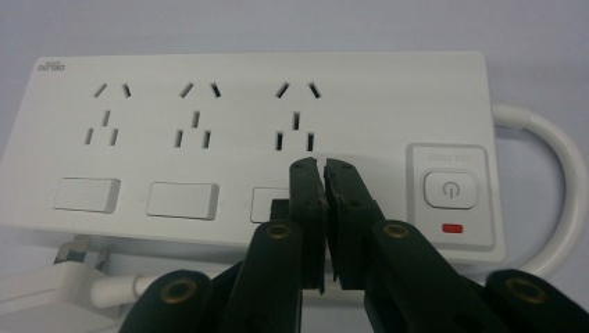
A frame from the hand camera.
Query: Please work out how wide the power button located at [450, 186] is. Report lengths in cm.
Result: 1.8
